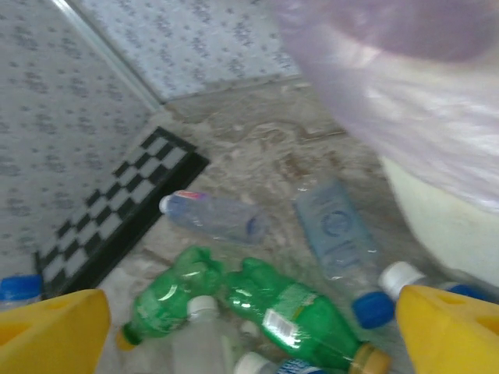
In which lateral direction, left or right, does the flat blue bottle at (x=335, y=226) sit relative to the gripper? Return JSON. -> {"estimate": "right"}
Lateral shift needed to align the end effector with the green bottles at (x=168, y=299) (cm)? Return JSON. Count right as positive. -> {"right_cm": -9.4}
